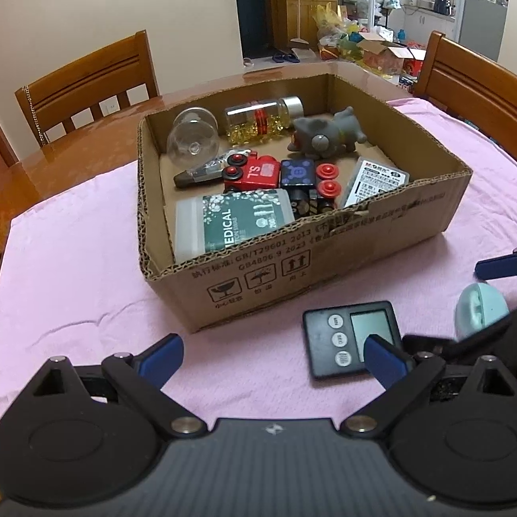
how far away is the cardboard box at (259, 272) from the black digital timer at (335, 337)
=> 70mm
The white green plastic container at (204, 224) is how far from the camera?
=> 197mm
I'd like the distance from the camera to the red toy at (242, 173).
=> 244mm
